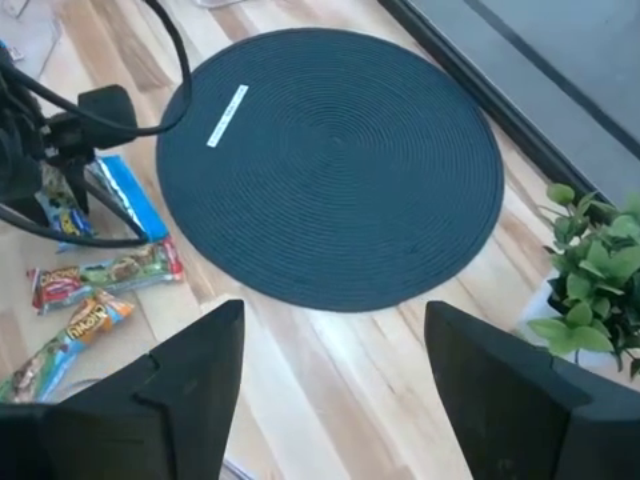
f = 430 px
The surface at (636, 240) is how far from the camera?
Around 29.6cm.
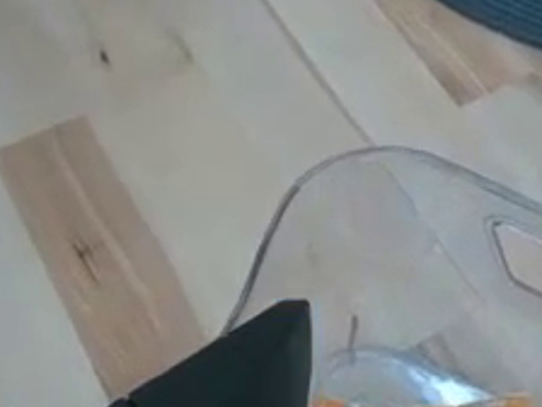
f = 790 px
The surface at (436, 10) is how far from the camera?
Around 37.0cm.
